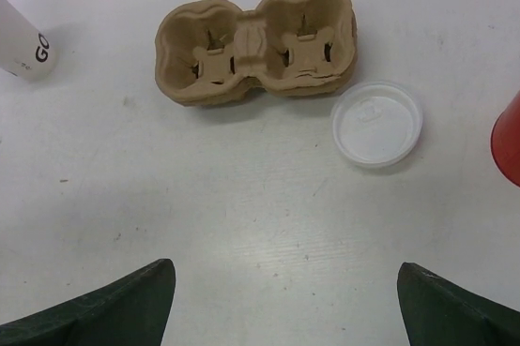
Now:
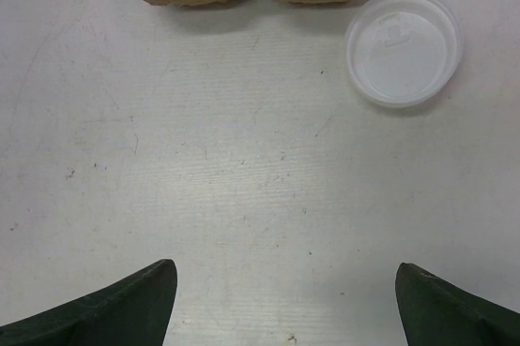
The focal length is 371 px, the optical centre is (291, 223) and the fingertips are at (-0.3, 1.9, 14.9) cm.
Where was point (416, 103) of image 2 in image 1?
[393, 162]
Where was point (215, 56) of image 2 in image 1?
[232, 139]
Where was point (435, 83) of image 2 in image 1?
[406, 146]
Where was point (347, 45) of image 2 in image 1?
[333, 123]
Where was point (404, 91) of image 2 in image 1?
[382, 154]
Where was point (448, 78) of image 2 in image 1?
[416, 141]
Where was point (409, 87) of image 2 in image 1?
[386, 151]
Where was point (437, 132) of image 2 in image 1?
[414, 185]
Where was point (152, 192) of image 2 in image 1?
[182, 248]
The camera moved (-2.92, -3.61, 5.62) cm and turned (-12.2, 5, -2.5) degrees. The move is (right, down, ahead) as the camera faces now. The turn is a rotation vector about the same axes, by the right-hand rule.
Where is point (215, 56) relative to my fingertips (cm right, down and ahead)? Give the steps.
In image 1: (232, 139)
Lens distortion: small
Corrected for the turn = (232, 139) rotated by (12.2, -5, 2.5) degrees = (198, 44)
Parallax in x = 198 - 215 = -17 px
Pixels from centre = 198 - 291 = -93 px
Depth = (focal length * move right - pixels from centre * move ahead) / parallax = (371 * (-2.92) - (-93) * 5.62) / (-17) = (-1083.32 - (-522.66)) / (-17) = -560.66 / (-17) = 33.0 cm
Right of the camera: about -6.8 cm
Down from the camera: about -15.0 cm
Offset = (right, down, depth) - fingertips = (-6.8, -15.0, 33.0) - (-0.3, 1.9, 14.9) = (-6.5, -16.9, 18.1) cm
Is that point where the fingertips would close? no
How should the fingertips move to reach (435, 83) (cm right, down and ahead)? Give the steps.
In image 1: (406, 146)
Lens distortion: small
Corrected for the turn = (406, 146) rotated by (12.2, -5, 2.5) degrees = (383, 66)
Parallax in x = 383 - 435 = -52 px
Pixels from centre = 383 - 291 = 92 px
Depth = (focal length * move right - pixels from centre * move ahead) / parallax = (371 * (-2.92) - 92 * 5.62) / (-52) = (-1083.32 - 517.04) / (-52) = -1600.36 / (-52) = 30.8 cm
Right of the camera = (x - centre x) * depth / focal length = (435 - 291) * 30.8 / 371 = 12.0 cm
Down from the camera = (y - centre y) * depth / focal length = (83 - 223) * 30.8 / 371 = -11.6 cm
Offset = (right, down, depth) - fingertips = (12.0, -11.6, 30.8) - (-0.3, 1.9, 14.9) = (12.3, -13.5, 15.9) cm
Is that point where the fingertips would close? no
